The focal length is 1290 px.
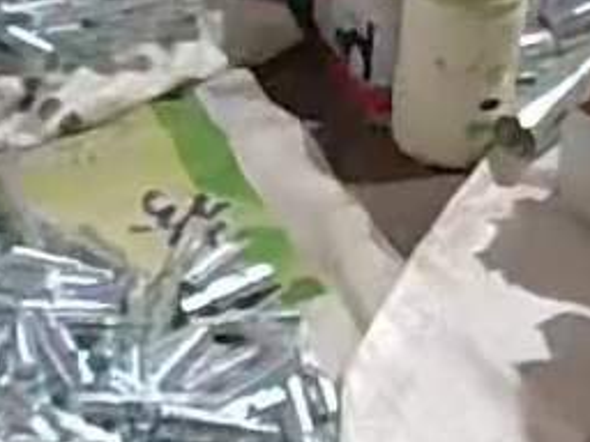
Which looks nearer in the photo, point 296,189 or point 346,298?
point 346,298

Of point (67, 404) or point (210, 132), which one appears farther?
point (210, 132)

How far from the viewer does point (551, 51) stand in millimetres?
776

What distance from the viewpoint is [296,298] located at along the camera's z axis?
2.042 feet

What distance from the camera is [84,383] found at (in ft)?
1.62

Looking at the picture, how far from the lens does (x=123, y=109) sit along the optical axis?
2.433 feet

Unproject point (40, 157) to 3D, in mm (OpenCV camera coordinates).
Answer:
(-137, -34, 700)

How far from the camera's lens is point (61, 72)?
2.421 ft

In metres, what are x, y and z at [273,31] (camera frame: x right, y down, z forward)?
(-0.014, -0.121, 0.817)

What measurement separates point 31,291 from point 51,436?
0.13 m

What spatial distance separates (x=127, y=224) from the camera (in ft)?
2.17

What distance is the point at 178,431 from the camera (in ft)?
1.63

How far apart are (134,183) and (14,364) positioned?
0.706 feet

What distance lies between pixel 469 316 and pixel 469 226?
77 millimetres

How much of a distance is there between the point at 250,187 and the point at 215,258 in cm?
7.0

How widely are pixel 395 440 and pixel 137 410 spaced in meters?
0.11

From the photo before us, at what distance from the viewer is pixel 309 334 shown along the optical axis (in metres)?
0.59

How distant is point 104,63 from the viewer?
754 mm

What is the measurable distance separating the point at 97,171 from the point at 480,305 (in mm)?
220

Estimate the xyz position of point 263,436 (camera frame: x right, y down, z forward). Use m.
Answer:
(-0.012, 0.083, 0.501)

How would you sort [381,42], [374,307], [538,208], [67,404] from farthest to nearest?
1. [381,42]
2. [538,208]
3. [374,307]
4. [67,404]

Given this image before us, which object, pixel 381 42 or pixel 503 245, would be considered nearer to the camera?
pixel 503 245

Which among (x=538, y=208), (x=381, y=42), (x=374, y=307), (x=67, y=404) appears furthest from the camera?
(x=381, y=42)
